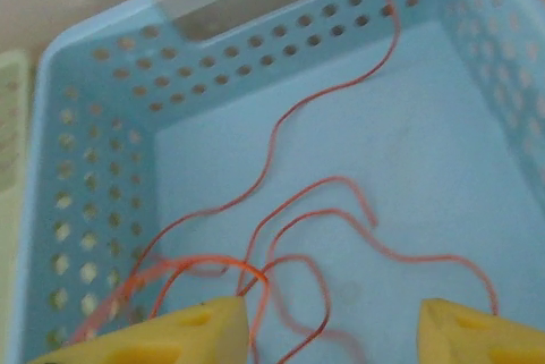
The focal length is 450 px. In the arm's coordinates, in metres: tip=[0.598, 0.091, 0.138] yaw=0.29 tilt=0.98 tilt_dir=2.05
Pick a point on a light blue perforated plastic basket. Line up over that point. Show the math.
Light blue perforated plastic basket: pixel (491, 153)
Where the gripper would land: (403, 358)
Offset right in the picture: about 0.050 m
Offset up in the picture: about 0.090 m
Picture right, in the arm's axes = (cos(yaw), sin(yaw)) = (cos(0.29), sin(0.29)) = (0.958, 0.286)
Picture up, in the arm's axes = (-sin(yaw), cos(yaw)) = (-0.286, 0.958)
Move = offset right * picture right + offset up * picture up = 0.050 * (0.958, 0.286) + 0.090 * (-0.286, 0.958) = (0.022, 0.101) m
Goal = tip + move = (0.598, 0.091) + (0.022, 0.101) = (0.620, 0.192) m
Length of the move = sqrt(0.022^2 + 0.101^2) = 0.103 m
Already lined up (within 0.02 m)? 0.103 >= 0.02, so no
